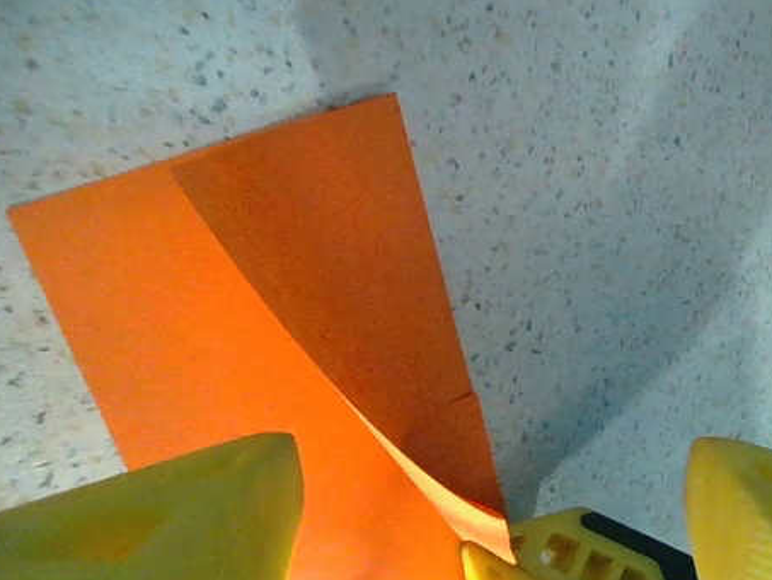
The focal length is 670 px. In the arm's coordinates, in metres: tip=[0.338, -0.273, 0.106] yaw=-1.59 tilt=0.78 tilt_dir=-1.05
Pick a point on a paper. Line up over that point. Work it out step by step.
Paper: pixel (244, 314)
Going straight down, the gripper lands at: (246, 333)
Offset right in the image ≈ -0.001 m
Offset up in the image ≈ 0.005 m
Image right, in the arm's axes = (cos(yaw), sin(yaw)) = (cos(-1.59), sin(-1.59)) = (-0.019, -1.000)
Image up, in the arm's axes = (-sin(yaw), cos(yaw)) = (1.000, -0.019)
Move = offset right · image right + offset up · image up = -0.001 · (-0.019, -1.000) + 0.005 · (1.000, -0.019) = (0.005, 0.001) m
New position = tip + move = (0.338, -0.273) + (0.005, 0.001) = (0.343, -0.272) m
Length of the move = √(0.005² + 0.001²) = 0.005 m
Lined up to begin with (within 0.02 m)? 0.005 < 0.02, so yes
